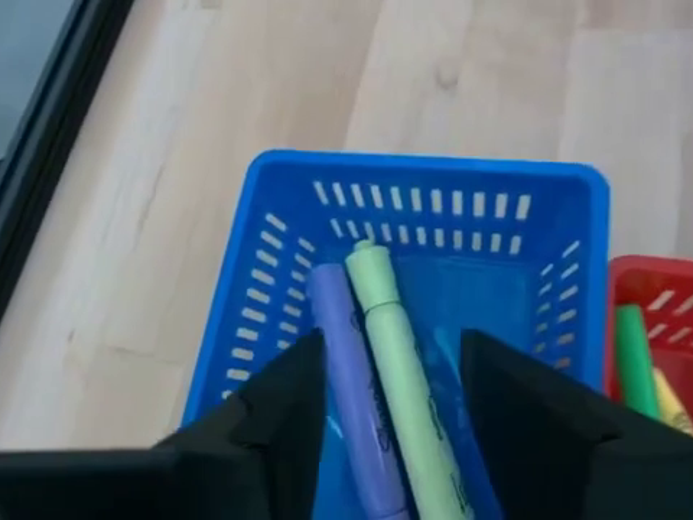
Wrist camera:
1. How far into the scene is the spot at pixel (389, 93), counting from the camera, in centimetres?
It's 20.8 centimetres away.
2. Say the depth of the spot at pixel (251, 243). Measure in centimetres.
14.8 centimetres, roughly.
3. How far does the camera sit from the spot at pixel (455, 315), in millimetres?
172 millimetres from the camera.
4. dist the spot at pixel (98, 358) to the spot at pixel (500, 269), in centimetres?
approx 17.3 centimetres
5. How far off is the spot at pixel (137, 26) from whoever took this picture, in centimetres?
Depth: 25.7 centimetres.
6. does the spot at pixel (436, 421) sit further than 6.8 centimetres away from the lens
yes
